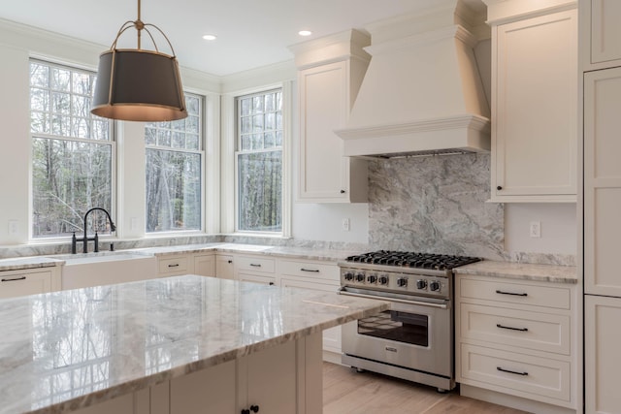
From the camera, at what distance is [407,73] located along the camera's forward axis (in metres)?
3.68

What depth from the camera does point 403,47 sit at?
3730mm

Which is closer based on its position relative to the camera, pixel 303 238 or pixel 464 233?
pixel 464 233

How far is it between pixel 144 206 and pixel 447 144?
10.0ft

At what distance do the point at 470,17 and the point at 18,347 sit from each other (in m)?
3.56

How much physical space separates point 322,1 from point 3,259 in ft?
10.2

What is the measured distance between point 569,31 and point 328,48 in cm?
189

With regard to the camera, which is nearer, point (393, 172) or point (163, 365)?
point (163, 365)

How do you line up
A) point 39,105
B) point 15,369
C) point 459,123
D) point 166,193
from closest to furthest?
point 15,369 < point 459,123 < point 39,105 < point 166,193

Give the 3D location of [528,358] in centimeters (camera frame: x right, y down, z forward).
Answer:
(136, 94, 303)

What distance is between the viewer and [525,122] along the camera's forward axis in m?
3.23

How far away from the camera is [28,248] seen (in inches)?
157

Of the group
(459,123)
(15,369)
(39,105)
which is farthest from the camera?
(39,105)

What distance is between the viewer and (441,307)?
3309 millimetres

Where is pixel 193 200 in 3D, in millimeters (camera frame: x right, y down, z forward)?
(-1324, -77, 5512)

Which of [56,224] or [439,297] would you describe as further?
[56,224]

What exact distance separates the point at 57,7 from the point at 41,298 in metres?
2.46

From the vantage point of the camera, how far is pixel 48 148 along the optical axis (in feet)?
14.0

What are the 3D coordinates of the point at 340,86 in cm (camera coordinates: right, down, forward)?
(25, -103, 416)

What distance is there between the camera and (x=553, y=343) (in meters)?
2.94

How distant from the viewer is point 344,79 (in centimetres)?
413

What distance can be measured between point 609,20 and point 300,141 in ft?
8.39

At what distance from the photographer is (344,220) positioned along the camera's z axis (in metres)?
4.57
